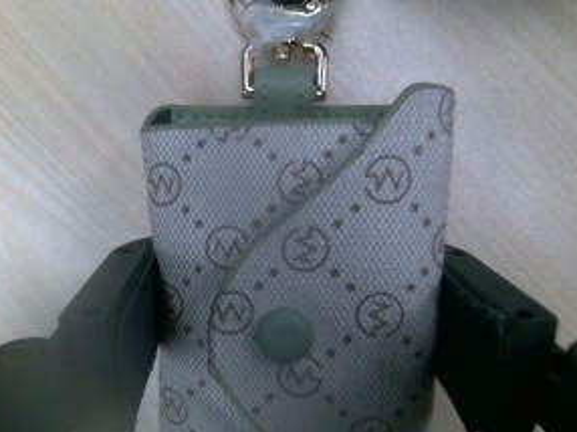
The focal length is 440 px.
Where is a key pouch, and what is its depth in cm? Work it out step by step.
Position in the image: (297, 188)
Edge pixels: (164, 283), (438, 283)
Span in pixels = 438 − 164 = 274 px
True span ≈ 4.8 cm
Distance from the camera = focal length × true span / span in pixels = 440 × 4.8 / 274 = 7.7 cm
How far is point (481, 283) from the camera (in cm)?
7.3
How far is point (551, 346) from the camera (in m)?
0.064
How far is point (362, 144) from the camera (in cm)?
6.9
